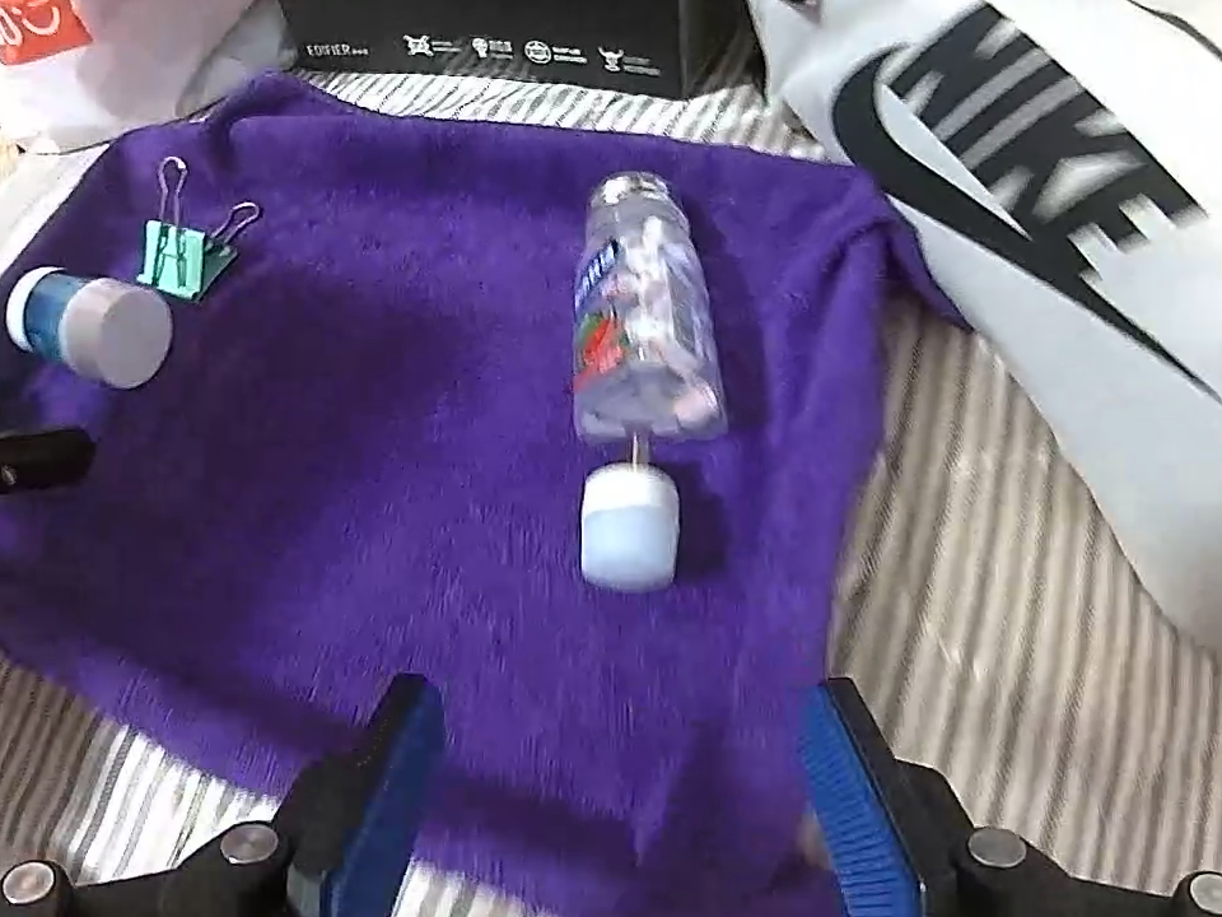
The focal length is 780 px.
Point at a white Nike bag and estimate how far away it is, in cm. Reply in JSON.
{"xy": [1181, 201], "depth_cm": 12.5}
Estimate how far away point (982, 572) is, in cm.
19.1
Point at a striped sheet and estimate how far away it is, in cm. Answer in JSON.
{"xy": [1202, 773], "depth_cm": 15.6}
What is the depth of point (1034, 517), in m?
0.20
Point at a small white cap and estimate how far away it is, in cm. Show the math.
Position in the image: (630, 526)
Edges: (630, 462), (630, 592)
Span in the image = 592 - 462 = 130 px
True span ≈ 3.1 cm
Depth = focal length × true span / span in the image = 780 × 3.1 / 130 = 18.6 cm
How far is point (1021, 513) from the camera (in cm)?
19.8
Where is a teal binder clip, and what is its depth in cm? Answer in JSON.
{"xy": [182, 255], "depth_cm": 25.5}
